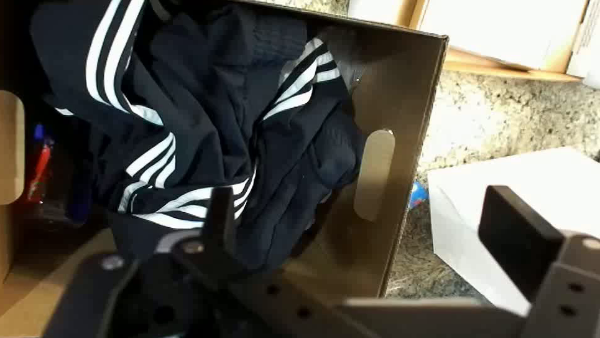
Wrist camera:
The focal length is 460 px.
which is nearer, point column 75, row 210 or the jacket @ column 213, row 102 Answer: the jacket @ column 213, row 102
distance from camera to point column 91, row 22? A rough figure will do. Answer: 34 cm
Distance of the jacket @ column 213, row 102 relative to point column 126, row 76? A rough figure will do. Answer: 7 cm
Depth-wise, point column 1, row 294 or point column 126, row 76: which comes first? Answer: point column 126, row 76
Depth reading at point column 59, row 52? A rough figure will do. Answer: 35 cm
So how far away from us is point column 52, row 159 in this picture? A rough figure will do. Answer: 49 cm
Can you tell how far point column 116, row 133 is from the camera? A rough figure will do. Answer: 46 cm
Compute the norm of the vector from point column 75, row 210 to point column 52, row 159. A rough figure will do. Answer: 6 cm
